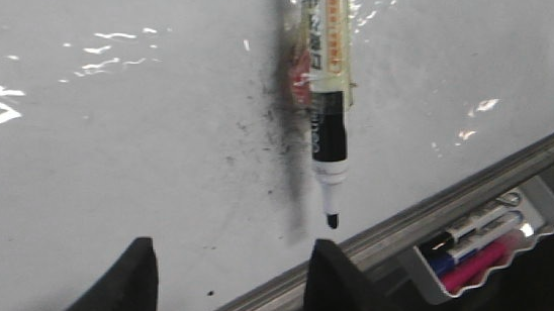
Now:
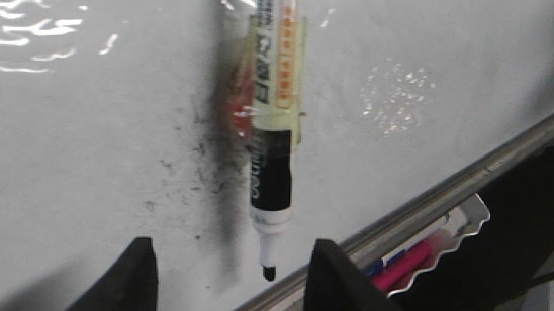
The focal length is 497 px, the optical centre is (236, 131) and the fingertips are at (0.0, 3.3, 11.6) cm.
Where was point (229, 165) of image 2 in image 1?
[293, 131]
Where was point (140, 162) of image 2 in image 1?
[221, 123]
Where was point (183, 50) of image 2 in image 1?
[251, 34]
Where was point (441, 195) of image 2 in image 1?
[500, 173]
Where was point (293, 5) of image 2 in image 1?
out of view
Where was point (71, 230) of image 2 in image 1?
[172, 175]
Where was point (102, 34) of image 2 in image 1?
[189, 22]
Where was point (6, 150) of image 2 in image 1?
[125, 108]
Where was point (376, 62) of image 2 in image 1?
[421, 44]
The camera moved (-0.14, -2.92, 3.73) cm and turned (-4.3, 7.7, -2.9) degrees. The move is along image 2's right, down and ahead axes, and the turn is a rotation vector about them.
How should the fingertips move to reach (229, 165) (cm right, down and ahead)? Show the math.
Match in image 1: (293, 131)
Lens distortion: small
With the camera's turn undone = (293, 131) rotated by (4.3, -7.7, 2.9) degrees = (227, 95)
Parallax in y = 95 − 165 = -70 px
Pixels from centre = 95 − 131 = -36 px
Depth = (focal length × move down − pixels from centre × move ahead) ÷ parallax = (497 × (-2.92) − (-36) × 3.73) ÷ (-70) = (-1451.24 − (-134.28)) ÷ (-70) = -1316.96 ÷ (-70) = 18.8 cm
Right of the camera = (x − centre x) × depth ÷ focal length = (229 − 236) × 18.8 ÷ 497 = -0.3 cm
Down from the camera = (y − centre y) × depth ÷ focal length = (165 − 131) × 18.8 ÷ 497 = 1.3 cm
Offset = (right, down, depth) − fingertips = (-0.3, 1.3, 18.8) − (0.0, 3.3, 11.6) = (-0.3, -2.0, 7.2) cm
Would closing now pinch that exact spot? no
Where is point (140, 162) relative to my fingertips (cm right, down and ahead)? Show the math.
Match in image 1: (221, 123)
Lens distortion: small
With the camera's turn undone = (221, 123) rotated by (4.3, -7.7, 2.9) degrees = (155, 83)
Parallax in y = 83 − 162 = -79 px
Pixels from centre = 83 − 131 = -48 px
Depth = (focal length × move down − pixels from centre × move ahead) ÷ parallax = (497 × (-2.92) − (-48) × 3.73) ÷ (-79) = (-1451.24 − (-179.04)) ÷ (-79) = -1272.2 ÷ (-79) = 16.1 cm
Right of the camera = (x − centre x) × depth ÷ focal length = (140 − 236) × 16.1 ÷ 497 = -3.1 cm
Down from the camera = (y − centre y) × depth ÷ focal length = (162 − 131) × 16.1 ÷ 497 = 1.0 cm
Offset = (right, down, depth) − fingertips = (-3.1, 1.0, 16.1) − (0.0, 3.3, 11.6) = (-3.1, -2.3, 4.5) cm
Would closing now pinch that exact spot? no
